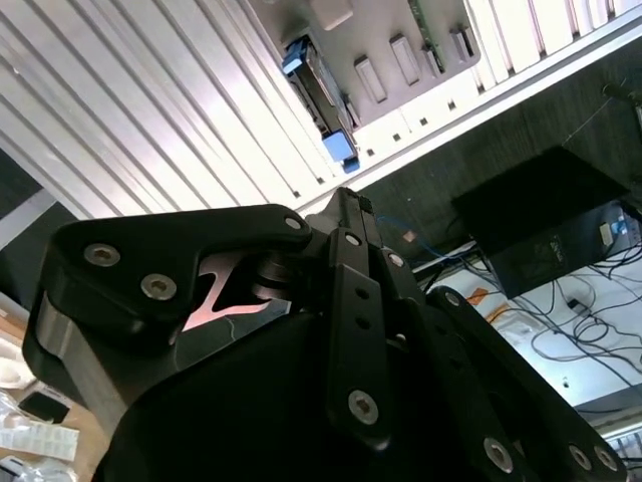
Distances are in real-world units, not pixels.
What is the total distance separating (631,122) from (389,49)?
1.368 metres

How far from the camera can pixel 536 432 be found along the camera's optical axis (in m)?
0.082

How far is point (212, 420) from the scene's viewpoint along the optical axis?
61 mm

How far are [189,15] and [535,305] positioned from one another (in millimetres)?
1683

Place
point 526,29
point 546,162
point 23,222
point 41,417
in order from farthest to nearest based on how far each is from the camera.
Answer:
1. point 546,162
2. point 23,222
3. point 41,417
4. point 526,29

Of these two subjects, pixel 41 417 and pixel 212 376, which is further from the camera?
pixel 41 417

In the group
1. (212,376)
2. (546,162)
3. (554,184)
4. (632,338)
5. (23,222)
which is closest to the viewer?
(212,376)

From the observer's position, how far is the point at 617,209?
112.3 centimetres

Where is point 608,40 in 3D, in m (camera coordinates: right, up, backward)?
(0.344, 0.236, -0.469)

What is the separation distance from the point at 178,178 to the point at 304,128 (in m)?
0.192

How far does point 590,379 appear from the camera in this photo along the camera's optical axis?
6.262 ft

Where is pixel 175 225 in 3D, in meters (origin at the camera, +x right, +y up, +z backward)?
(-0.034, 0.003, -0.094)

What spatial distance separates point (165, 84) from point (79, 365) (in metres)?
0.489

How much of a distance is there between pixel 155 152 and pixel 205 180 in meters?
0.073

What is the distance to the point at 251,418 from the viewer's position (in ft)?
0.209

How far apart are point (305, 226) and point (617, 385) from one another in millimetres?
2455

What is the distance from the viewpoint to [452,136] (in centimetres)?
53.2

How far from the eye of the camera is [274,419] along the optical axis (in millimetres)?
65

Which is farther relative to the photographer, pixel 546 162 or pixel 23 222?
pixel 546 162

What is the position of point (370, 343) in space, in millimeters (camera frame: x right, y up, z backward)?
(10, -21, -79)

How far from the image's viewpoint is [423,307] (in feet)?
0.321

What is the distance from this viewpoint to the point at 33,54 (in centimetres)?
46.6

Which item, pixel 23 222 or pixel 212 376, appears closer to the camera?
pixel 212 376
